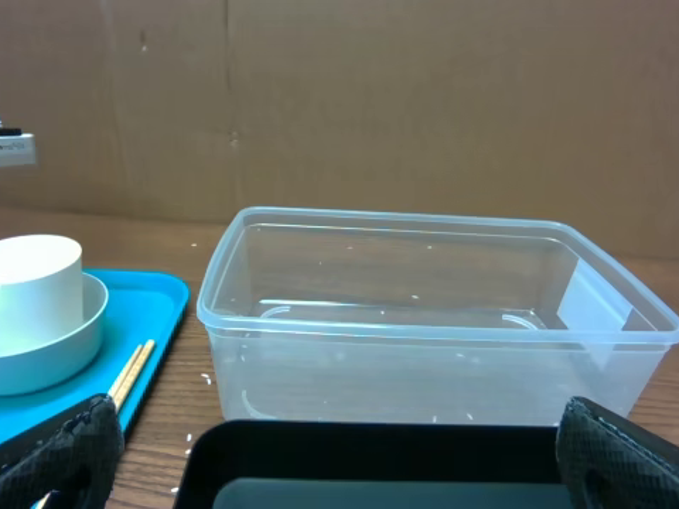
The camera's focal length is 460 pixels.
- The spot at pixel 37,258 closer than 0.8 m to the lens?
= Yes
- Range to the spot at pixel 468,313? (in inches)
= 18.4
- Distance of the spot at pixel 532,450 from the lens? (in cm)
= 27.7
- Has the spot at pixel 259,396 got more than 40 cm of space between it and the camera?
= No
